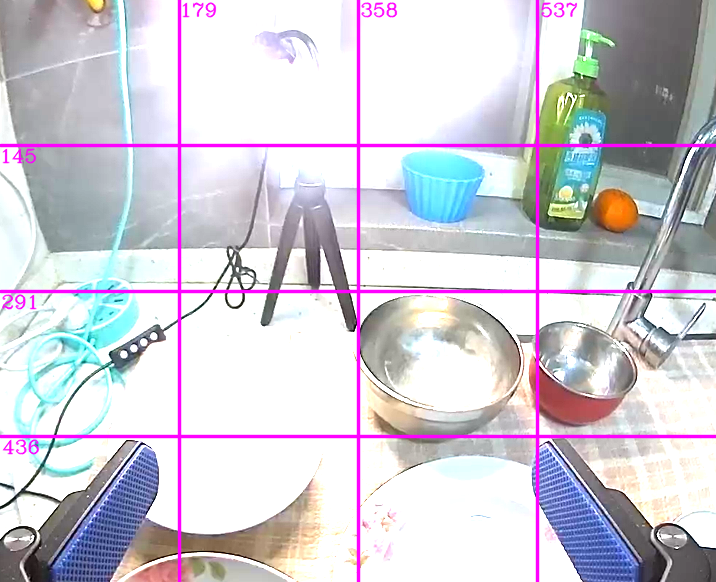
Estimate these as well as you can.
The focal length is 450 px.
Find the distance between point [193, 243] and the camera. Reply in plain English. The depth is 57.3 centimeters.
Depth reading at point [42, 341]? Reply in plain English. Its depth is about 37.6 centimeters.
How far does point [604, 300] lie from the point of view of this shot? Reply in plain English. Around 60.6 centimeters.
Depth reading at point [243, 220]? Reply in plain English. The camera is 55.7 centimeters from point [243, 220].
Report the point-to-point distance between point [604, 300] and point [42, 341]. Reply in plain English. It comes to 73.9 centimeters.
